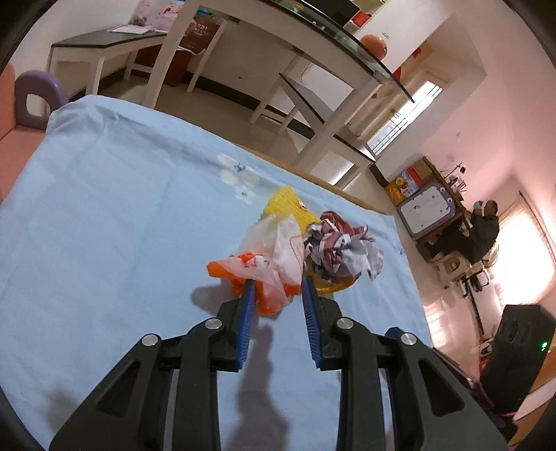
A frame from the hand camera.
The distance from the camera to the blue tablecloth seen at (104, 222) is 11.0 cm.
The distance from the camera to the spot at (433, 245) is 222.9 cm.
The z-distance from the camera to the spot at (403, 348) is 6.0 cm.
The blue tablecloth seen at (104, 222) and the spot at (433, 245) are 300.0 cm apart.
Between the spot at (400, 111) and the spot at (373, 287), the one lying at greater depth is the spot at (400, 111).
Looking through the camera, the spot at (166, 242) is about 13.5 cm away.
